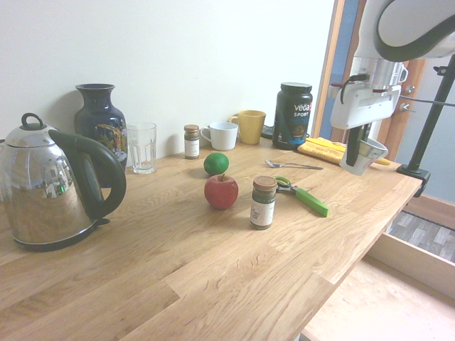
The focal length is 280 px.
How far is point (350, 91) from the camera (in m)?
0.502
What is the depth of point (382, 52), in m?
0.427
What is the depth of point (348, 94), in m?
0.505
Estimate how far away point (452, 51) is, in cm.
43.8
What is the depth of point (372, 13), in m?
0.488
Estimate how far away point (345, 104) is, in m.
0.510
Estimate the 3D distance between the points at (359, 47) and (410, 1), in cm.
15.9
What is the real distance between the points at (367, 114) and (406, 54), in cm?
17.0
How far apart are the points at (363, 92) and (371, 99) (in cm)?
4.7
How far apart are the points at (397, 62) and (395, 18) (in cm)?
14.2
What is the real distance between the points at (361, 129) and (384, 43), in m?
0.207
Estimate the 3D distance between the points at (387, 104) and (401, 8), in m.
0.254
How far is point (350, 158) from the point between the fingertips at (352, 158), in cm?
0.9
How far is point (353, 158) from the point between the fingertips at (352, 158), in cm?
1.1
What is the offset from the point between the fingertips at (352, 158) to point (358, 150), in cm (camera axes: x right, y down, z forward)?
0.2, -1.8, -2.4
